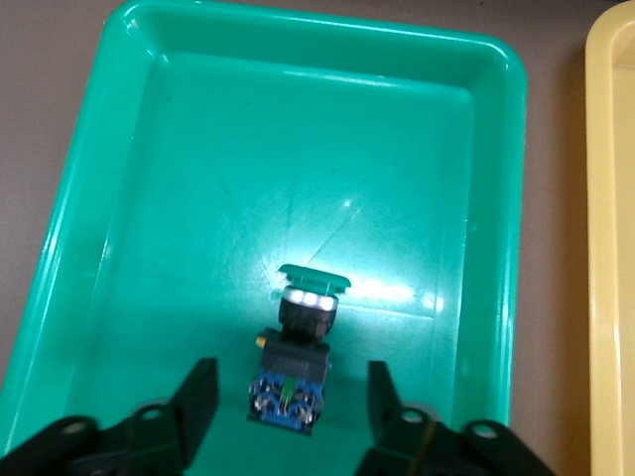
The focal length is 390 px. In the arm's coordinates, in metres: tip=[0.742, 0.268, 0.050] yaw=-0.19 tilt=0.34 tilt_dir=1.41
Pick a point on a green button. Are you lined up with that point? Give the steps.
Green button: at (303, 317)
Spot straight below the gripper: (297, 373)
Error right in the picture ≈ 0.003 m
Error up in the picture ≈ 0.027 m
Picture right, in the arm's axes = (cos(yaw), sin(yaw)) = (cos(-0.19), sin(-0.19)) = (0.982, -0.189)
Picture up, in the arm's axes = (-sin(yaw), cos(yaw)) = (0.189, 0.982)
Move = error right * picture right + error up * picture up = 0.003 * (0.982, -0.189) + 0.027 * (0.189, 0.982) = (0.008, 0.026) m
Target = tip + move = (0.742, 0.268) + (0.008, 0.026) = (0.750, 0.294) m
Length of the move = sqrt(0.008^2 + 0.026^2) = 0.027 m
Lined up (within 0.02 m)? 0.027 >= 0.02, so no
